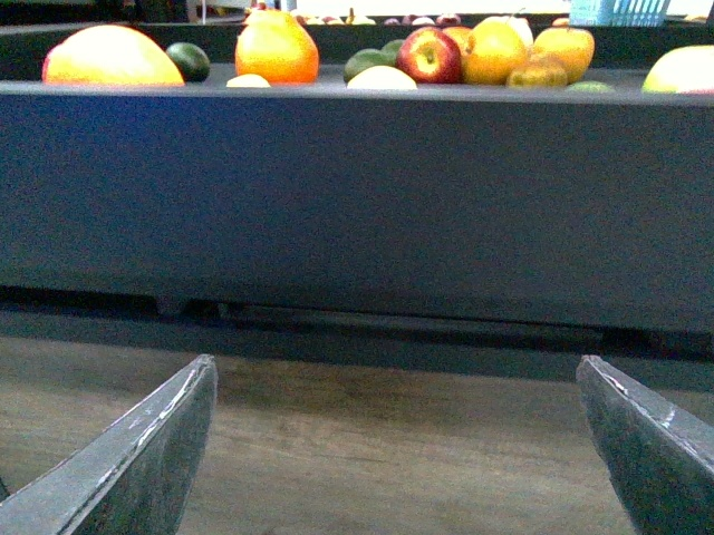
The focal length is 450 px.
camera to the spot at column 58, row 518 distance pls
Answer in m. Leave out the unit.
0.057

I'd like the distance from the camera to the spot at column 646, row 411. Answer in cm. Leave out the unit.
7.9

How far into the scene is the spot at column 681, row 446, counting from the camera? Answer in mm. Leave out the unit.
72

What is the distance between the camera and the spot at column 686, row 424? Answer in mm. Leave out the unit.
75

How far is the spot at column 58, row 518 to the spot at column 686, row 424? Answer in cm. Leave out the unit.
9.7

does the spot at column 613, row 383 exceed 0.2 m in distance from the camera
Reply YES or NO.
NO

